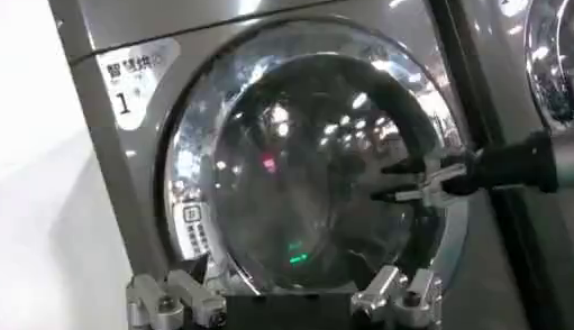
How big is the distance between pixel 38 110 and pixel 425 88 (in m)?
1.238

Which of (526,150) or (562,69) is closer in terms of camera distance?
(526,150)

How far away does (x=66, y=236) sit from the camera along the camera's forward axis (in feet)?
3.980

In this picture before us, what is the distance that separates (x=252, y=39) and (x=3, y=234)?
3.689 feet

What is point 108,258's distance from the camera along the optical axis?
125.0cm

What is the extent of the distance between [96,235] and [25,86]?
22.51 inches

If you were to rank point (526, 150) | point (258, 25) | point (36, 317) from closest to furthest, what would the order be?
point (526, 150), point (258, 25), point (36, 317)

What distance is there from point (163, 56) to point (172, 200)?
220 millimetres

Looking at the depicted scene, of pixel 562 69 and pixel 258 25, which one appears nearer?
pixel 258 25

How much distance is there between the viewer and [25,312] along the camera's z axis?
3.740 ft

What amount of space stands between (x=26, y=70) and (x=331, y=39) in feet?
3.790

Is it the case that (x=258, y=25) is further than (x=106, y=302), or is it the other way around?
(x=106, y=302)

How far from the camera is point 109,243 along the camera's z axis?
125.8 cm

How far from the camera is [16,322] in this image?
1.127m

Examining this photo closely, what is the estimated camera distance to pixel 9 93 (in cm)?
120.3

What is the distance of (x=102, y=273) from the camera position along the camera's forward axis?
123.7cm

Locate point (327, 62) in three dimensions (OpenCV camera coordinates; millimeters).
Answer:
(67, -174, 640)

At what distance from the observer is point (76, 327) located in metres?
1.188

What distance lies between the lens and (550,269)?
0.818 m

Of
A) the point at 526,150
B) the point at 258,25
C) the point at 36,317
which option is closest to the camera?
the point at 526,150

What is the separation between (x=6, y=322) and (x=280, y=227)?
1101mm

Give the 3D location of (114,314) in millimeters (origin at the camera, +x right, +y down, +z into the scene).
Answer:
(-603, 522, 1233)

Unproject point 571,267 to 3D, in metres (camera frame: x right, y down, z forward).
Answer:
(0.596, 0.217, 0.816)
